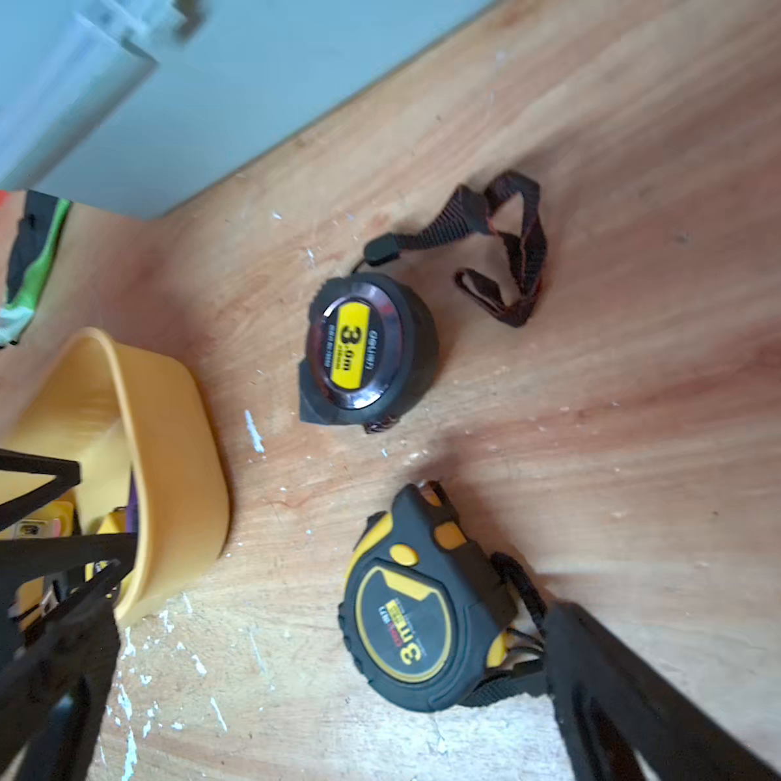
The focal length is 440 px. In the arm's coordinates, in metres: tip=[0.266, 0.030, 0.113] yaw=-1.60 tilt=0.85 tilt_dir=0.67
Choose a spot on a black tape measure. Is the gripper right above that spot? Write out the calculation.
Black tape measure: pixel (369, 364)
Where the gripper would land: (463, 562)
Gap right in the picture ≈ -0.034 m
Gap up in the picture ≈ 0.068 m
Picture right, in the arm's axes = (cos(yaw), sin(yaw)) = (cos(-1.60), sin(-1.60)) = (-0.029, -1.000)
Picture up, in the arm's axes = (-sin(yaw), cos(yaw)) = (1.000, -0.029)
Move = gap right · picture right + gap up · picture up = -0.034 · (-0.029, -1.000) + 0.068 · (1.000, -0.029) = (0.069, 0.032) m
New position = tip + move = (0.266, 0.030) + (0.069, 0.032) = (0.335, 0.062) m
Length of the move = √(0.069² + 0.032²) = 0.076 m
Lined up (within 0.02 m)? 0.076 ≥ 0.02, so no
